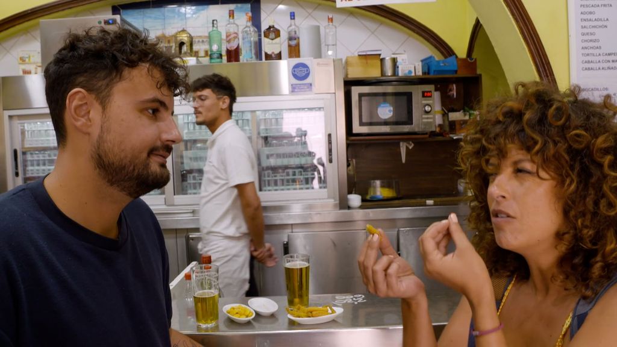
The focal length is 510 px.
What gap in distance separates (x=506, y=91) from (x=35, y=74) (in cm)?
410

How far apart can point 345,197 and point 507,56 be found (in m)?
1.84

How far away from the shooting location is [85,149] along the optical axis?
48.3 inches

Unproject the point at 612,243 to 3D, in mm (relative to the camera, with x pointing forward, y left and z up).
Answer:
(1250, -741, -170)

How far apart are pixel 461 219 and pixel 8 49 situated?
4443 millimetres

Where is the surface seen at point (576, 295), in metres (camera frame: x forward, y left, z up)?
(1.31, -0.69, -0.31)

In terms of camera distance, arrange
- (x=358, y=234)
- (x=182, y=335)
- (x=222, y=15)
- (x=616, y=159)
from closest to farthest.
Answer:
(x=616, y=159) → (x=182, y=335) → (x=358, y=234) → (x=222, y=15)

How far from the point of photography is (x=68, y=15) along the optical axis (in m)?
4.92

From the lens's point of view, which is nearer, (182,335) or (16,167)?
(182,335)

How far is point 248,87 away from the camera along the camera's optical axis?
4.13 meters

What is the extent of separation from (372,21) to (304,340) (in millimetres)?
3767

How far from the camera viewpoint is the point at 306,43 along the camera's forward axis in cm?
432

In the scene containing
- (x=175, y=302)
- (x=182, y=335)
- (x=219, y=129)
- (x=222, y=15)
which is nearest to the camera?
(x=182, y=335)

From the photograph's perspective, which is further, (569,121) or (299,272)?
(299,272)

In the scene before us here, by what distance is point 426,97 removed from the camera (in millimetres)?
4391

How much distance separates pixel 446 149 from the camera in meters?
4.87

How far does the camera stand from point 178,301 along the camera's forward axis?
2059 millimetres

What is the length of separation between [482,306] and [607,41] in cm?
174

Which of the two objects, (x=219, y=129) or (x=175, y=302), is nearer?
(x=175, y=302)

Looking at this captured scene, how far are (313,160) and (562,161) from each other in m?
3.14

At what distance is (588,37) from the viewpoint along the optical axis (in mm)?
2377

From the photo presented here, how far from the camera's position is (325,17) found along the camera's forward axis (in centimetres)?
483

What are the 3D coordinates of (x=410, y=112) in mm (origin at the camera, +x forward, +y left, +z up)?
(4391, -870, 519)
